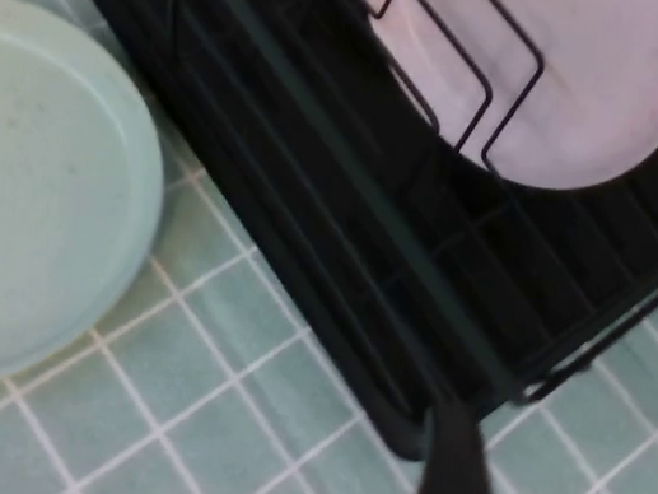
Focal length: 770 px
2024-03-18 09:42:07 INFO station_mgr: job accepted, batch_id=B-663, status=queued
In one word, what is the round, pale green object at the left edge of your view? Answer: Plate
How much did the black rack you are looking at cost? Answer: I can't tell its price from a photo.
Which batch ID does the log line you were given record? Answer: The log line records batch ID B-663.
Looking at this photo, what's the depth of the plate at pixel (14, 185) (centimeters)? Number only. Answer: 37.1
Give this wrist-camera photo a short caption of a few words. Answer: Dish rack on green tiles
